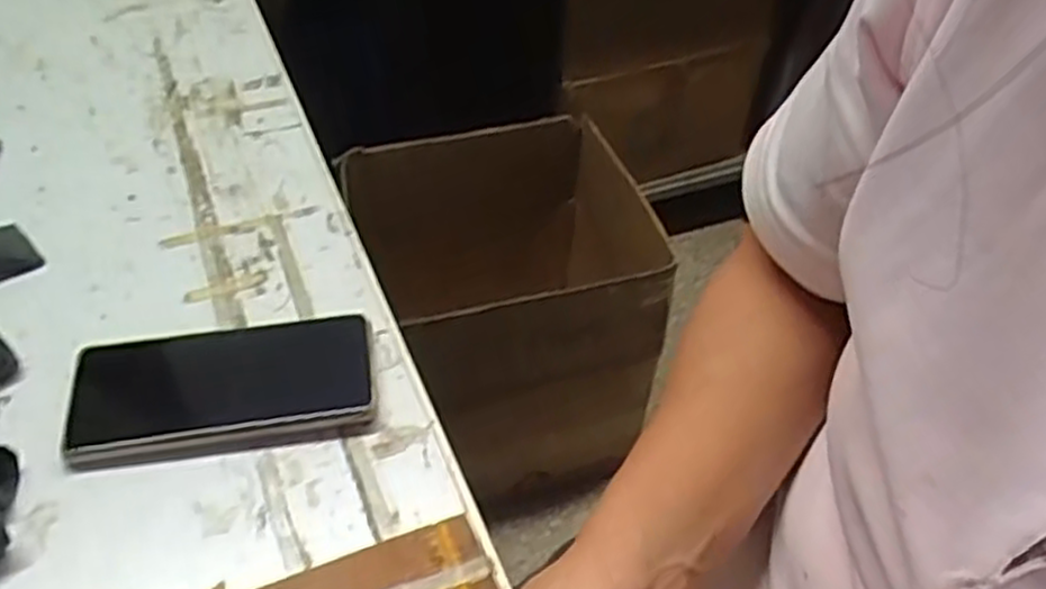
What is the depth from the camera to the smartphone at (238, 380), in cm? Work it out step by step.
Opposite edges: (68, 408), (372, 370)
True span across the view ≈ 17.0 cm
Apparent span = √((372 - 68)² + (408 - 370)²) = 306 px
Focal length ≈ 830 px
Depth = focal length × true span / apparent span = 830 × 17.0 / 306 = 46.1 cm
